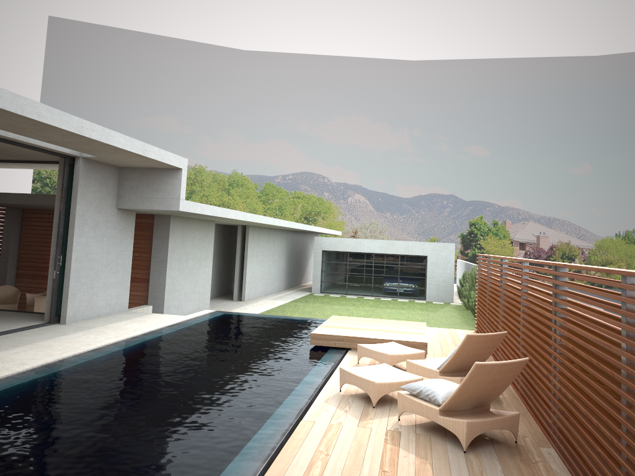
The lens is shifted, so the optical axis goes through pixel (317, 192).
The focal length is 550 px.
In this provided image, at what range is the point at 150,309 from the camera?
1386cm

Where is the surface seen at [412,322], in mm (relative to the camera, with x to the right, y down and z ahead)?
(1999, 2744, 11510)

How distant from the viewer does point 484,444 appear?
5165 millimetres

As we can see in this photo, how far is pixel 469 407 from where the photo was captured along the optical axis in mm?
5379

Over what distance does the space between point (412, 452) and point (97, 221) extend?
8.72m

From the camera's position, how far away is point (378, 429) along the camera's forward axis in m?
5.46

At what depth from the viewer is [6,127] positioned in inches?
319

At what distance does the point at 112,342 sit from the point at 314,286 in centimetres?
1836

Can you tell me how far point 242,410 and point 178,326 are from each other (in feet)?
18.1

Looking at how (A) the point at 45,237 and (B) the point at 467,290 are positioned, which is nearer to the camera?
(A) the point at 45,237

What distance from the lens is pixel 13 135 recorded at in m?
9.03

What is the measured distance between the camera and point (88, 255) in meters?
11.2

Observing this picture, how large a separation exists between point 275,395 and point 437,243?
2061 cm

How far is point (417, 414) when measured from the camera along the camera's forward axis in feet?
19.6

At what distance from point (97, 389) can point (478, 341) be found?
4.55m

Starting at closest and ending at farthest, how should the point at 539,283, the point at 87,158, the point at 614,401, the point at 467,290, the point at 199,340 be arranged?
the point at 614,401
the point at 539,283
the point at 199,340
the point at 87,158
the point at 467,290

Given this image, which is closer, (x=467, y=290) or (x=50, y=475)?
(x=50, y=475)

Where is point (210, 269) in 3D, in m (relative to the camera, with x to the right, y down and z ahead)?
(-3.47, 2.53, 17.79)

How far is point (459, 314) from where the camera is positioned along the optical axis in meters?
21.0

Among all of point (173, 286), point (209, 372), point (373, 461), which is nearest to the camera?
point (373, 461)

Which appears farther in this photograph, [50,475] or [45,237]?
[45,237]

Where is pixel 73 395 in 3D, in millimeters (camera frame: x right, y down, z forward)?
(-2705, 2259, 6075)

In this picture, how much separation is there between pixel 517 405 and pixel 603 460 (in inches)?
107
